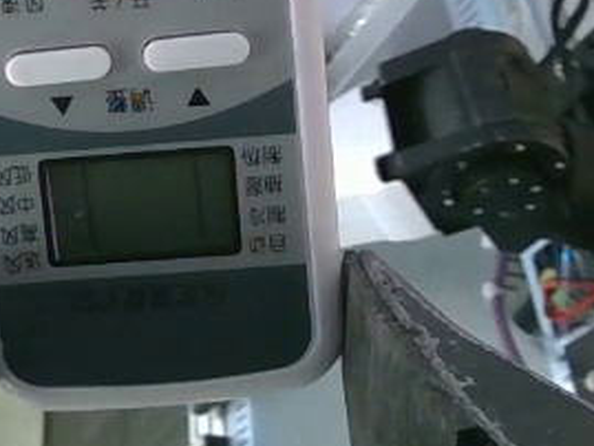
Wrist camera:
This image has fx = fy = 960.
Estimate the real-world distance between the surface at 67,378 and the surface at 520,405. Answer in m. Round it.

0.07

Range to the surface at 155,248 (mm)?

133

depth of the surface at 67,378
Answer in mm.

136

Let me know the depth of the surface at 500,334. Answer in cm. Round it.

57

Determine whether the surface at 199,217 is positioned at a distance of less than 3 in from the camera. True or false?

False

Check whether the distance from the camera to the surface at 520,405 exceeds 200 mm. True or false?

False

